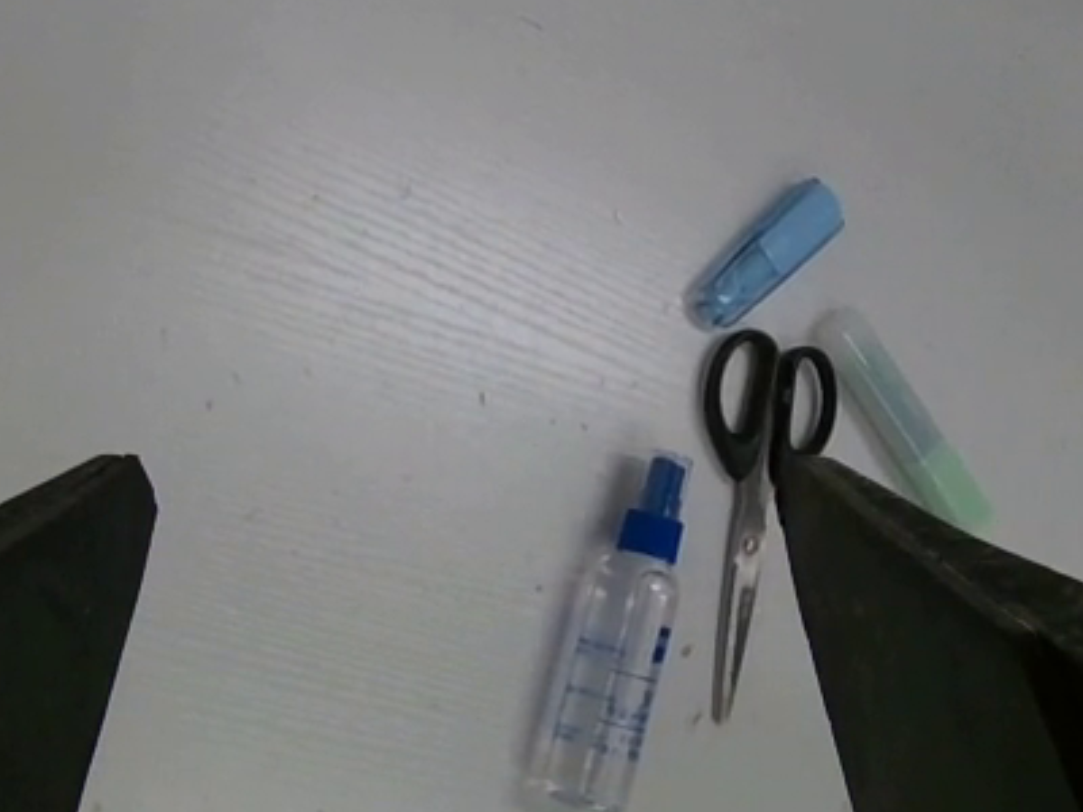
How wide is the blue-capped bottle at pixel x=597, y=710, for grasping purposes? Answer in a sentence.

The estimated width of the blue-capped bottle at pixel x=597, y=710 is 3.7 centimetres.

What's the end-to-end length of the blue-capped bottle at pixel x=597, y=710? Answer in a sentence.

End to end, the blue-capped bottle at pixel x=597, y=710 spans about 12.9 centimetres.

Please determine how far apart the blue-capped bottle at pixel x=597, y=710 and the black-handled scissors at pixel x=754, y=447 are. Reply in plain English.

Straight-line distance, the blue-capped bottle at pixel x=597, y=710 to the black-handled scissors at pixel x=754, y=447: 12.5 centimetres.

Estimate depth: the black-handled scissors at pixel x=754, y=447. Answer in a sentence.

Looking through the camera, the black-handled scissors at pixel x=754, y=447 are about 42.9 centimetres away.

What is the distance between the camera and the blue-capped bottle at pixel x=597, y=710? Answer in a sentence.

From the viewpoint of this photo, the blue-capped bottle at pixel x=597, y=710 is 37.3 centimetres away.

